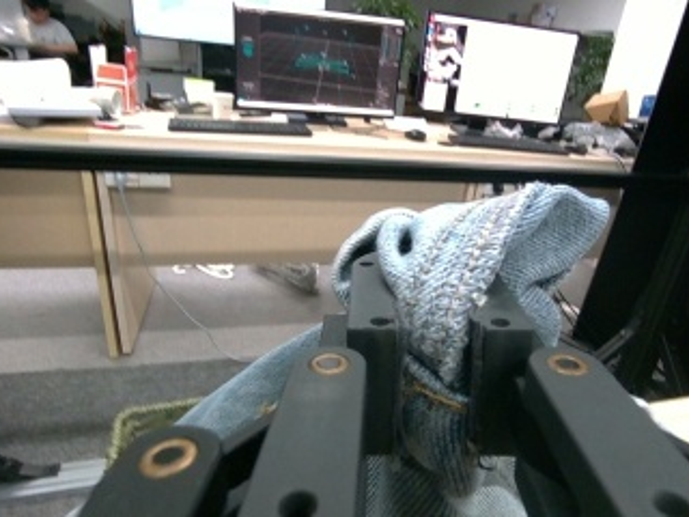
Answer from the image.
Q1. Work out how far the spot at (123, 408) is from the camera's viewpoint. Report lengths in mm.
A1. 1434

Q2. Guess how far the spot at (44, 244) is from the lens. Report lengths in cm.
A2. 142.6

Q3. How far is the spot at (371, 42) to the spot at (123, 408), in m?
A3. 1.472

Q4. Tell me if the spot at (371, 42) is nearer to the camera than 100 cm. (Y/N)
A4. N

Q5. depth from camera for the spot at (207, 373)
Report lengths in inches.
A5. 62.9

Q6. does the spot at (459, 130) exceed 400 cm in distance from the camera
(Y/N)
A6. N

